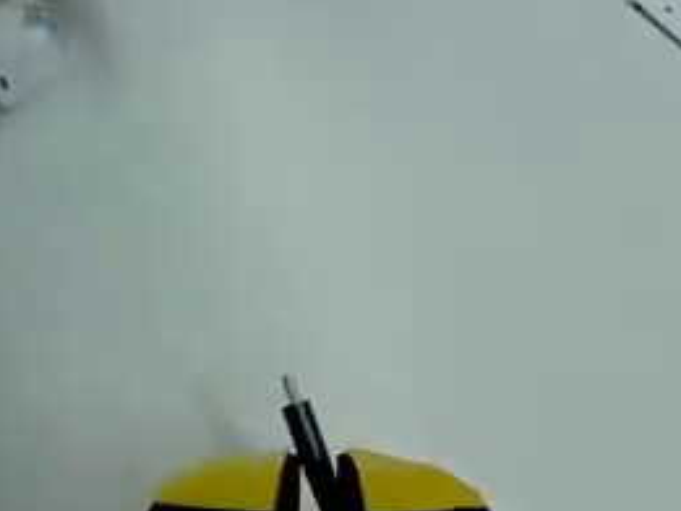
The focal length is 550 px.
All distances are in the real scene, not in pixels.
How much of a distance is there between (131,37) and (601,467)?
302 mm

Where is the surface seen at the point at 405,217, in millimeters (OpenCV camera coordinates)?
(27, -15, 223)

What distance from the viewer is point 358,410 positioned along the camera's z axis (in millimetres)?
176

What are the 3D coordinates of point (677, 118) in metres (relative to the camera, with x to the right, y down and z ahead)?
(0.215, -0.083, 0.295)

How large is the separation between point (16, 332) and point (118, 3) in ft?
0.705

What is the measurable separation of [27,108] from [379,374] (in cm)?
20.7

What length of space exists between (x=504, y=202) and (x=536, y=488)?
0.123 meters

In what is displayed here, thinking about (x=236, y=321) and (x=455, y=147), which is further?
(x=455, y=147)

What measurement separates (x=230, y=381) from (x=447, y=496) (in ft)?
0.324

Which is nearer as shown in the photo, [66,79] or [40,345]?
[40,345]

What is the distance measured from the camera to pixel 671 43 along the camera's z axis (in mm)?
354

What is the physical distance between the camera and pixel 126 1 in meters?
0.290

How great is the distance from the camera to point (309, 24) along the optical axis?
0.292 metres

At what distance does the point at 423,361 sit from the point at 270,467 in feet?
0.305

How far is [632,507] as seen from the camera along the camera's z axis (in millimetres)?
164

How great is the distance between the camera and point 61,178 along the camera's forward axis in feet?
0.695

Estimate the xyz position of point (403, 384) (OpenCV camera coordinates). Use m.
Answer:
(0.021, 0.044, 0.183)

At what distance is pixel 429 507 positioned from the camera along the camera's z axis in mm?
91

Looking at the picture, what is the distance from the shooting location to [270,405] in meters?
0.173

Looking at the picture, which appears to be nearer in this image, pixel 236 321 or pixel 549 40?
pixel 236 321

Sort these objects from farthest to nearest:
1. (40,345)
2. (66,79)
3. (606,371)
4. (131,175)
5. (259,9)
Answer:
(259,9) → (66,79) → (131,175) → (606,371) → (40,345)

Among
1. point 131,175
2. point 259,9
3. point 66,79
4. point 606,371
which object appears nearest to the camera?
point 606,371

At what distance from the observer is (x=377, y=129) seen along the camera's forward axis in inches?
9.85
